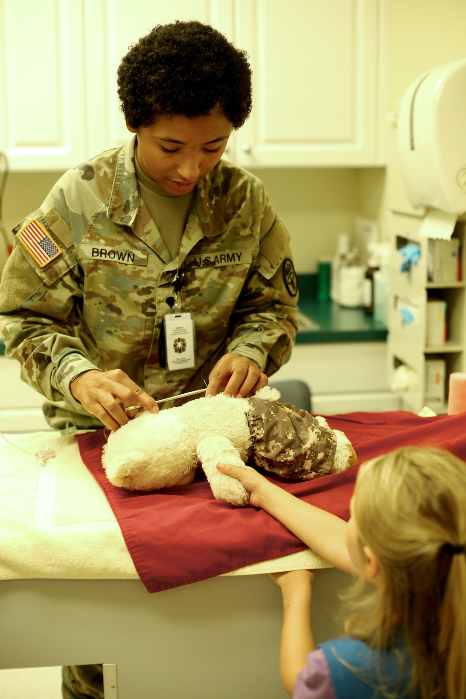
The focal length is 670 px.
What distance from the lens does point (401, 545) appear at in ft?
2.23

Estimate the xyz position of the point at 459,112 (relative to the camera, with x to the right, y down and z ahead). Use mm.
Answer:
(571, -598, 1686)

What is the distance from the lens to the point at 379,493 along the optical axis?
0.71m

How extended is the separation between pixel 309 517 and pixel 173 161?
61 centimetres

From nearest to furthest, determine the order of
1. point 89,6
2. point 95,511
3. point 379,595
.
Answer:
point 379,595, point 95,511, point 89,6

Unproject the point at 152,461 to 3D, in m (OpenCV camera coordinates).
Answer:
(-0.12, 0.17, 1.00)

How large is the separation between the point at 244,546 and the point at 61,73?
1.89m

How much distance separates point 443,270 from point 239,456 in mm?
1197

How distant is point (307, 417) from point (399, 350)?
120 cm

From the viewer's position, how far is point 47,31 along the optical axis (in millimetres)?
2203

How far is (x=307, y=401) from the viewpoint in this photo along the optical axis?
1.96 meters

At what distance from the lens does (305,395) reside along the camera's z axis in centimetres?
197

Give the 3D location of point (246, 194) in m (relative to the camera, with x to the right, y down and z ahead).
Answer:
(0.03, -0.31, 1.35)

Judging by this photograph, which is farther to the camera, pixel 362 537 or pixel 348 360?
pixel 348 360

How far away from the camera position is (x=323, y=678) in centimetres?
72

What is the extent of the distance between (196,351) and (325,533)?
56 cm

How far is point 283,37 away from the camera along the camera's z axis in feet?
7.46

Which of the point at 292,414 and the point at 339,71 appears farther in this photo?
the point at 339,71

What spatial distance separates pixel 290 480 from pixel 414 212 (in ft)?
3.99

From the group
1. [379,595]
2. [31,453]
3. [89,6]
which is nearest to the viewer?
[379,595]

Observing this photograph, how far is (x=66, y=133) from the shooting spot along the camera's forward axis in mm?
2293

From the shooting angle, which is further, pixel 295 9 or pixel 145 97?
pixel 295 9

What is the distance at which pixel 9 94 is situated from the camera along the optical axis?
2.24 m
